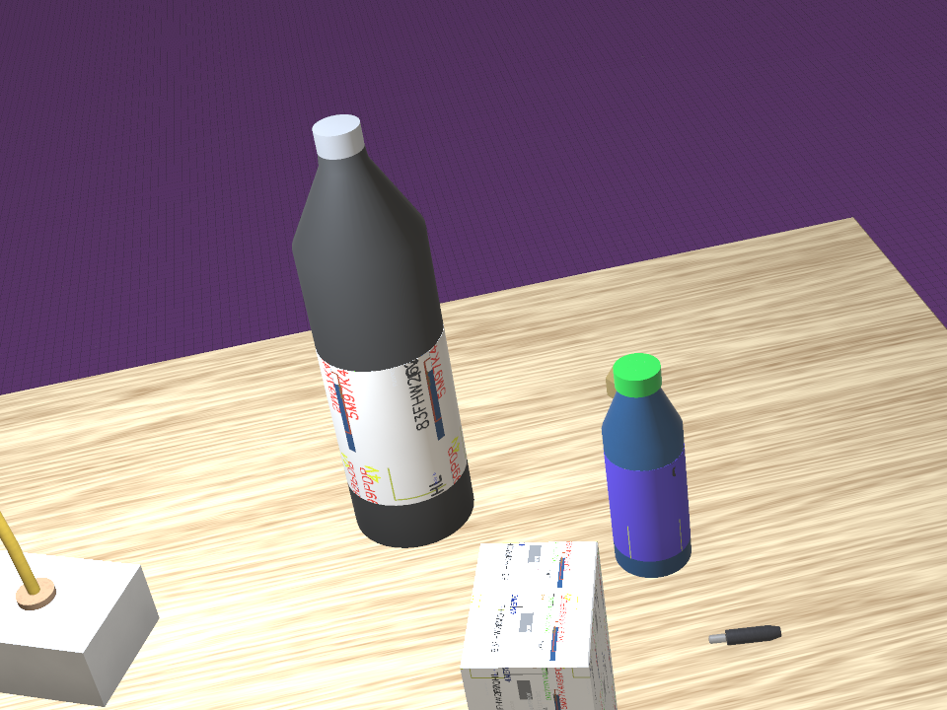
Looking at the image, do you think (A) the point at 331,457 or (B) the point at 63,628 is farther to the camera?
(A) the point at 331,457

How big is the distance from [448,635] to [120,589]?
21.8 centimetres

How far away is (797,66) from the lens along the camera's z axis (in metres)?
3.766

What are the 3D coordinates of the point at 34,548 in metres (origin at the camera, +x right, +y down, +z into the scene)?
(-0.330, 0.145, 1.097)

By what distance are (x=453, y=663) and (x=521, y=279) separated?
7.158 feet

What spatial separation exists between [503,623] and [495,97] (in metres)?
3.219

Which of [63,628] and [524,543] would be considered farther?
[63,628]

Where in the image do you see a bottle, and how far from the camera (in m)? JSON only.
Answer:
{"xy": [381, 345], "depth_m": 0.943}

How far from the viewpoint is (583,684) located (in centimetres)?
72.6

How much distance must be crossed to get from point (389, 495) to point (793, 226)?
7.428 ft

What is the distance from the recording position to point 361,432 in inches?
38.88

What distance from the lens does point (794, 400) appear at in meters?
1.120

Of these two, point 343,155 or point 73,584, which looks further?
point 73,584

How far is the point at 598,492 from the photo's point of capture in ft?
3.487

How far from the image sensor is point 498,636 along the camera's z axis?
2.436 ft

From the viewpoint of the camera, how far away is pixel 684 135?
11.597 feet

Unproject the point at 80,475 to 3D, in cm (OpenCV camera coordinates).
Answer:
(-31.3, 9.6, 116.5)

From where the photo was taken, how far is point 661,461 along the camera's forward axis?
928 millimetres
